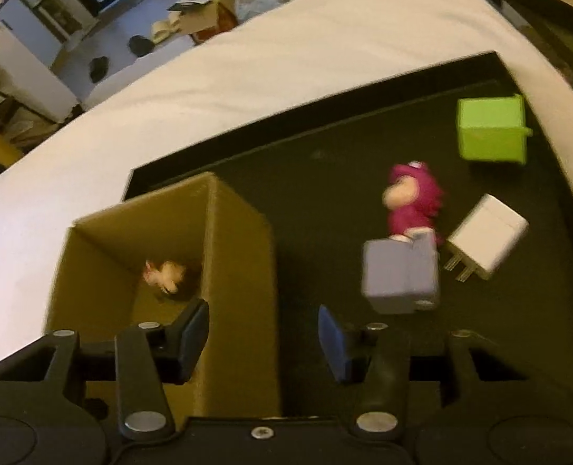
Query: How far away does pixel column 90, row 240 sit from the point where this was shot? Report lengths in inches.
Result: 11.6 in
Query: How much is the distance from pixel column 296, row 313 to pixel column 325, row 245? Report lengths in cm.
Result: 5.4 cm
